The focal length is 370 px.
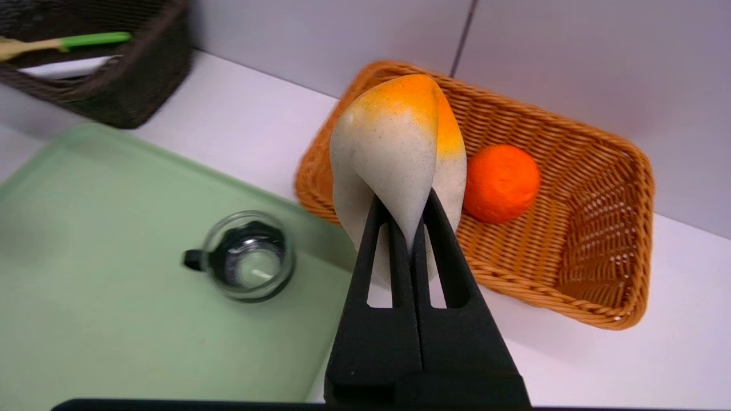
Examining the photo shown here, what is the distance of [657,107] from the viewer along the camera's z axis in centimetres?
32.5

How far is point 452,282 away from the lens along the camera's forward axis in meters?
0.088

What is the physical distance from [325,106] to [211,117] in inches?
5.63

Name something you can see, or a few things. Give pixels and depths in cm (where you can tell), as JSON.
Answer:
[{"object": "glass cup", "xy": [249, 256]}, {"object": "green tray", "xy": [114, 320], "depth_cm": 33.1}, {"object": "orange", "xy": [499, 183], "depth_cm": 33.2}]

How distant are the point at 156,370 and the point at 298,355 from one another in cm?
12.0

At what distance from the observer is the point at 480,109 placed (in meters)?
0.381

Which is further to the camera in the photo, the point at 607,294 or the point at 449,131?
the point at 607,294

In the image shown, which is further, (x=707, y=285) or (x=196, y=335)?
(x=707, y=285)

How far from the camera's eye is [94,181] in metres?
0.399

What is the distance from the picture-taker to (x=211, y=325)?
0.333 m

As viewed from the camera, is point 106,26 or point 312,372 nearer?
point 312,372

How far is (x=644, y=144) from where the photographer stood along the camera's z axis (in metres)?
0.360

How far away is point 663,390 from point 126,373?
1.554 ft

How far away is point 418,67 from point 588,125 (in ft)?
0.585

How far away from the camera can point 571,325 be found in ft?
1.168

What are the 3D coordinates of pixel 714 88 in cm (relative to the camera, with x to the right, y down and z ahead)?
(27.8, -9.6, 29.5)

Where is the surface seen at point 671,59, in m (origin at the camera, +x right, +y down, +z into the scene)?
(0.239, -0.117, 0.289)

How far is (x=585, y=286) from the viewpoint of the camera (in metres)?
0.326
